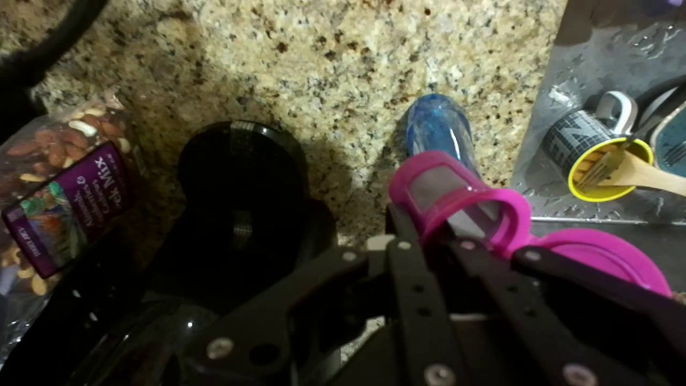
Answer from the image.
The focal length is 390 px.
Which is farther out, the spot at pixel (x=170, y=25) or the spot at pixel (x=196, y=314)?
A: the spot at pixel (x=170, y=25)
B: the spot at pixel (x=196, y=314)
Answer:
A
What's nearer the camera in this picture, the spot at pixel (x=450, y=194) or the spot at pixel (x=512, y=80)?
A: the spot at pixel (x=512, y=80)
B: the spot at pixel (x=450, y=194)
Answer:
B
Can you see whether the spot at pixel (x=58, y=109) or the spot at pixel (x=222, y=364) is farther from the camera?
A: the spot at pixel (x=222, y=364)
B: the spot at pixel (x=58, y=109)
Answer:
B
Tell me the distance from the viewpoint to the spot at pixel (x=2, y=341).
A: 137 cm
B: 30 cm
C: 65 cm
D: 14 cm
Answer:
B
